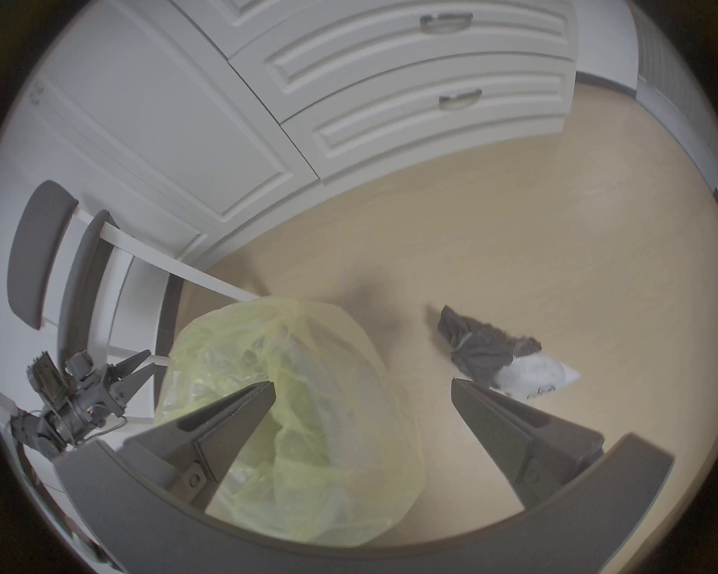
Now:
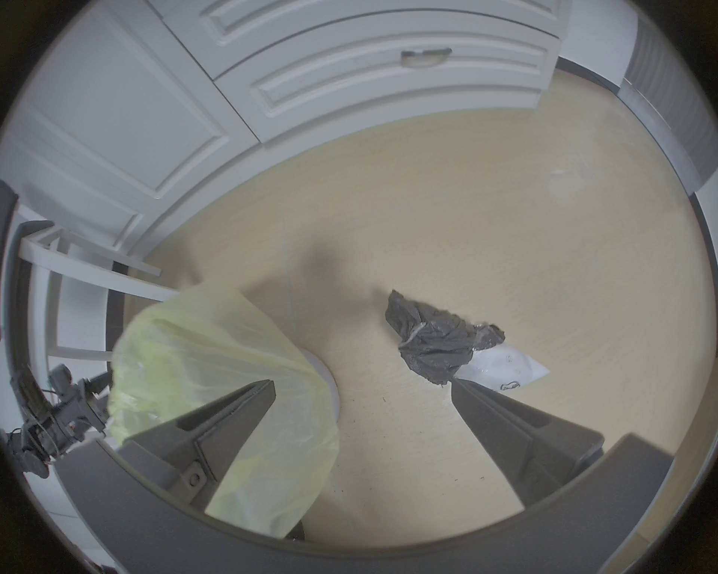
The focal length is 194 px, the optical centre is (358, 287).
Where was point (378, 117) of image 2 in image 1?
[420, 153]
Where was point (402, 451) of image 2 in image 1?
[445, 457]
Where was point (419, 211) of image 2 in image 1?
[463, 238]
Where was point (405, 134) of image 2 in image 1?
[445, 168]
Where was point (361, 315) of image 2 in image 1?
[413, 330]
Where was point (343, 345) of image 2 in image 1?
[396, 356]
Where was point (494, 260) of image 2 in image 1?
[531, 279]
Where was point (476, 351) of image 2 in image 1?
[515, 357]
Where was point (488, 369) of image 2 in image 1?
[526, 373]
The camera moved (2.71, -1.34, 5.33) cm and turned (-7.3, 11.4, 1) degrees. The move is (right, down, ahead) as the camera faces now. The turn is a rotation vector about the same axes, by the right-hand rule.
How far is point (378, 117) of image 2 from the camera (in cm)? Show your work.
Same point in image 1: (420, 153)
Lens distortion: too large to triangulate
Depth by eye ≈ 37.2 cm
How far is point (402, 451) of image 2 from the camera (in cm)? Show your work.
Same point in image 1: (445, 457)
Lens distortion: too large to triangulate
Depth by eye ≈ 24.8 cm
